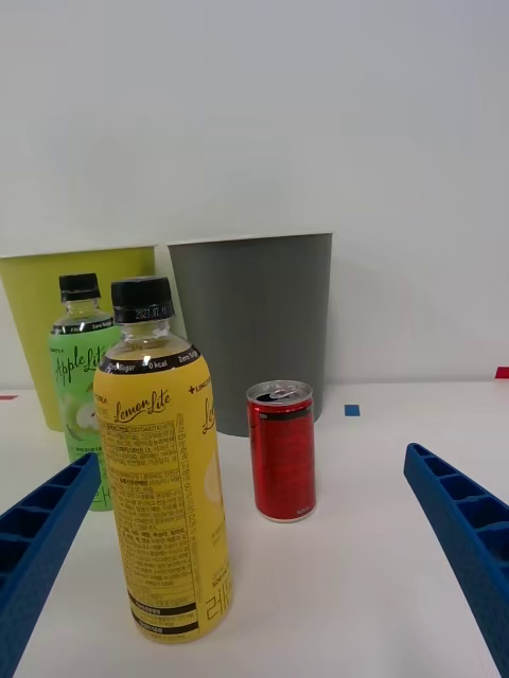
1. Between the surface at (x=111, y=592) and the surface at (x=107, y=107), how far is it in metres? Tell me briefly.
Around 0.594m, point to point.
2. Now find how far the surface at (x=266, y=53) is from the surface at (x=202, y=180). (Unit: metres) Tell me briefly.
Best guess: 0.181m.
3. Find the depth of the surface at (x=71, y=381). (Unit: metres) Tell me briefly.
It's 0.338m away.
